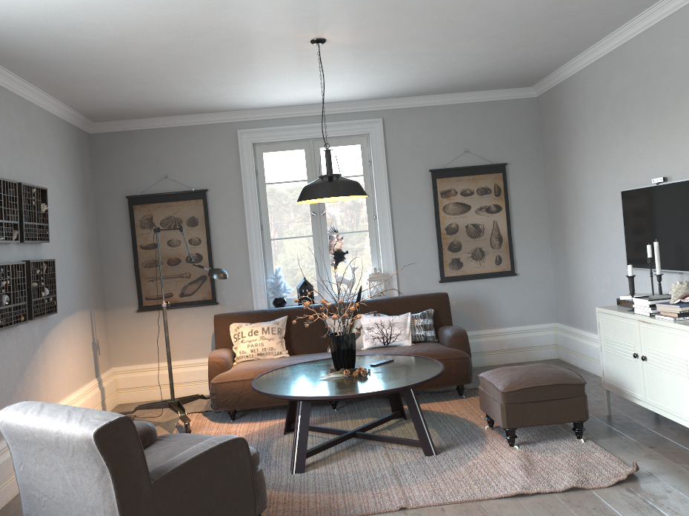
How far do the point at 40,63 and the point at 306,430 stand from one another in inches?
116

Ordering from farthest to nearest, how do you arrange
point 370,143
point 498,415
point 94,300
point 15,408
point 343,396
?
point 370,143, point 94,300, point 498,415, point 343,396, point 15,408

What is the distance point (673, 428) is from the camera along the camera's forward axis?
4.23 meters

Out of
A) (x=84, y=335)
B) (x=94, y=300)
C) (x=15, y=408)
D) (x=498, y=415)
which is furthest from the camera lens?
(x=94, y=300)

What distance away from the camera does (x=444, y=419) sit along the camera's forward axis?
483 cm

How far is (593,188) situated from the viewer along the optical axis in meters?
5.64

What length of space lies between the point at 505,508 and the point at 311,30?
3.01m

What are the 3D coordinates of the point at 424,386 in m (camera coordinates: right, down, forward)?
(0.64, 1.02, 5.26)

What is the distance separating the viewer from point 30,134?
4865 millimetres

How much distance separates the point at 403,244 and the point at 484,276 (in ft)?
2.86

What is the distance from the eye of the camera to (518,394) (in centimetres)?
401

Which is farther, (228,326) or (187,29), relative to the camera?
(228,326)

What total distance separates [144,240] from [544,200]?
4.01 meters

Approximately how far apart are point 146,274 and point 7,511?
9.46 feet

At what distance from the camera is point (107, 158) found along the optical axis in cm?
635

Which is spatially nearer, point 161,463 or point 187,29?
point 161,463

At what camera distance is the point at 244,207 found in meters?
6.46

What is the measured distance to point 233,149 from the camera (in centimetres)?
644

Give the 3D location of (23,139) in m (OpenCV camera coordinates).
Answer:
(-2.34, -0.86, 4.73)

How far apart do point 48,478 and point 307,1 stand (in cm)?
274

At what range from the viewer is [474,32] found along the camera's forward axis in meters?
4.55

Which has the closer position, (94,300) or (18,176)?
(18,176)

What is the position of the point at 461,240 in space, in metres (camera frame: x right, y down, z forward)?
(1.17, -0.17, 6.59)
